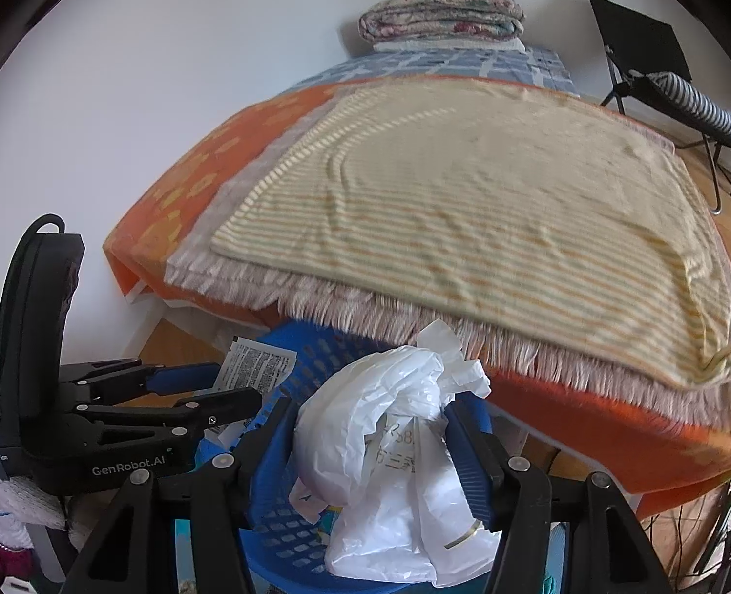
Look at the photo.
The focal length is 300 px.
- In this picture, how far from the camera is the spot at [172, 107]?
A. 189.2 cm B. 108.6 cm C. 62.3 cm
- C. 62.3 cm
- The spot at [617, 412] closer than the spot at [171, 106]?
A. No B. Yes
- B. Yes
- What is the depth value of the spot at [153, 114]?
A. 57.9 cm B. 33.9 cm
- A. 57.9 cm
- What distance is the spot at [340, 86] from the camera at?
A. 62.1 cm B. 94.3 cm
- A. 62.1 cm
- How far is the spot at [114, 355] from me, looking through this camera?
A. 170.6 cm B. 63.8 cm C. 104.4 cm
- B. 63.8 cm
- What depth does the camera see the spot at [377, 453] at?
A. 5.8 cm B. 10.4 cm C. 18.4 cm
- B. 10.4 cm
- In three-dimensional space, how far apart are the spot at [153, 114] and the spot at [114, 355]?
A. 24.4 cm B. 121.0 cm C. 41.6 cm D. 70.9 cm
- D. 70.9 cm
